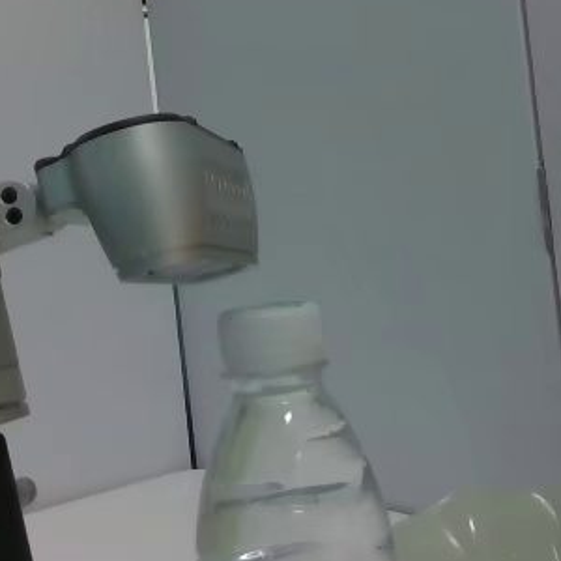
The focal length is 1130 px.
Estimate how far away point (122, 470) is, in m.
0.891
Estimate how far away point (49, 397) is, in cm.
86.0
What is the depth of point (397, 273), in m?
0.724
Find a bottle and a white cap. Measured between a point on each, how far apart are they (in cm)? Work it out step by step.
Bottle: at (294, 530), depth ≈ 32.8 cm
White cap: at (270, 341), depth ≈ 33.6 cm
Difference in the image plane ≈ 5.4 cm
Depth difference = 33.6 - 32.8 = 0.8 cm
Straight-line distance = √(difference in the image plane² + depth difference²) = √(5.4² + 0.8²) = 5.5 cm
